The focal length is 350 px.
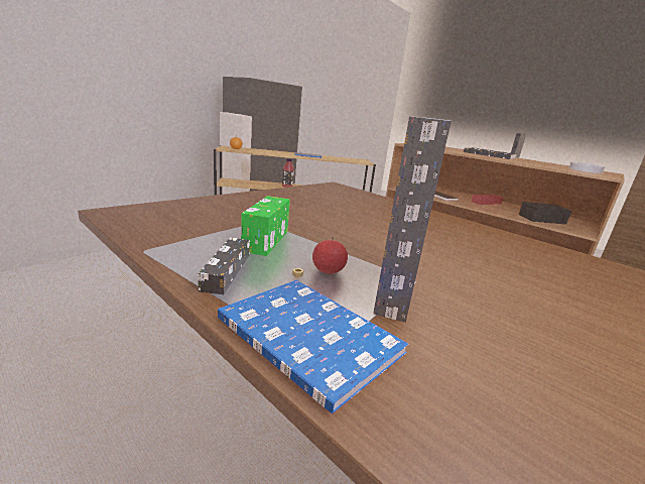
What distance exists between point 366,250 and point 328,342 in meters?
0.407

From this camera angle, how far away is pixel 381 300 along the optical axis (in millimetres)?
570

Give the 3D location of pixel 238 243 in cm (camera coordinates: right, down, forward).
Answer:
(-17.3, 0.3, 71.1)

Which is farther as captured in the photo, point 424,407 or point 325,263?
point 325,263

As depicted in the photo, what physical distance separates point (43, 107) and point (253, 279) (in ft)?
7.546

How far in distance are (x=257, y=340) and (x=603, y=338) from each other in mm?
581

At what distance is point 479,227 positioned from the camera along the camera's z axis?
1153 millimetres

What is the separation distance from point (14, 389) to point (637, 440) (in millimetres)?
1900

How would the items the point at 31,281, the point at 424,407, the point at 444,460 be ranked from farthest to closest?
the point at 31,281 > the point at 424,407 > the point at 444,460

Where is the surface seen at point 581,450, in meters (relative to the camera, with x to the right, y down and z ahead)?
(0.280, 0.225, 0.374)

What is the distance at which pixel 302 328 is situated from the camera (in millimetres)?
499

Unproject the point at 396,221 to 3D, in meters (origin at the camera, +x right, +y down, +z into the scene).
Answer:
(0.111, -0.031, 0.520)

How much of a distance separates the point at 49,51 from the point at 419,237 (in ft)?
8.440

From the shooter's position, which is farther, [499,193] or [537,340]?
[499,193]

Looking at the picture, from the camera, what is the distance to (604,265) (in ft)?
3.053

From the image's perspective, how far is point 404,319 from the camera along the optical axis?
1.861 feet

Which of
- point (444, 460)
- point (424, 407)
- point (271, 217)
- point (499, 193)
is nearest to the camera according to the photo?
point (444, 460)

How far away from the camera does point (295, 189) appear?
4.577 ft

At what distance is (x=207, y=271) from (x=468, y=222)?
0.938 meters

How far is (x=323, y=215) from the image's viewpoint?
3.588 ft

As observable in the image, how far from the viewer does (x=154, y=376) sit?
1.516 metres

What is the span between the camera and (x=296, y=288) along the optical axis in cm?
60.4
